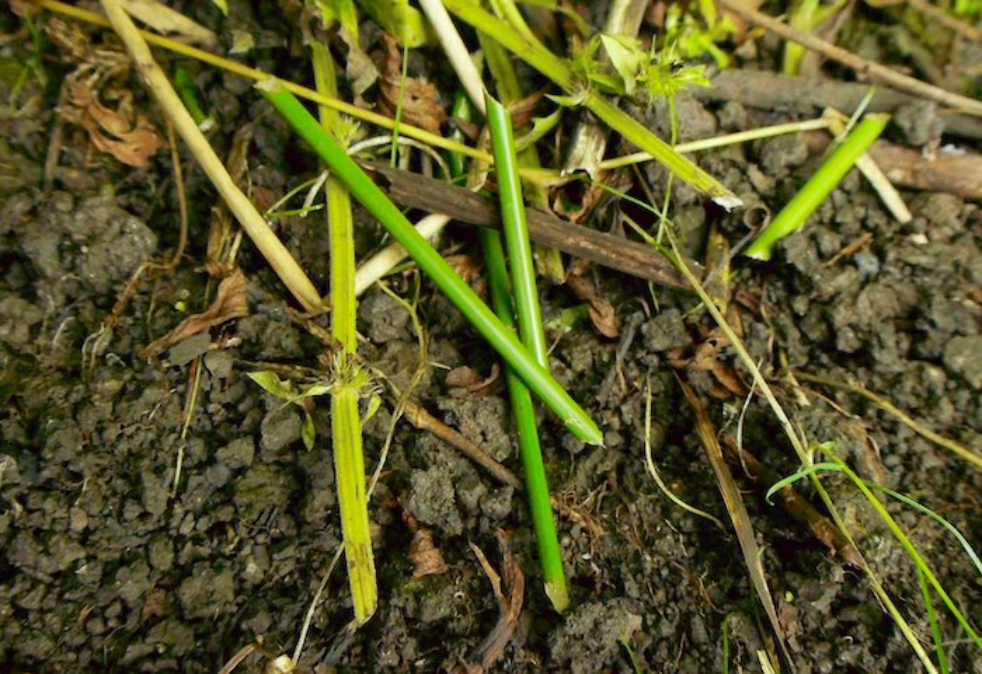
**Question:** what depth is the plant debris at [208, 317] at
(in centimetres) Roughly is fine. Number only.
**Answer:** 22

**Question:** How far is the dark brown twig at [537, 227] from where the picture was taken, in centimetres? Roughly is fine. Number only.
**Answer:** 22

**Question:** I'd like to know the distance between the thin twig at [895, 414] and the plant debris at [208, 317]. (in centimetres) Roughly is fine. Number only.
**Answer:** 17

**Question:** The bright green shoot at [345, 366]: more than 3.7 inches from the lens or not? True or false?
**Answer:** True.

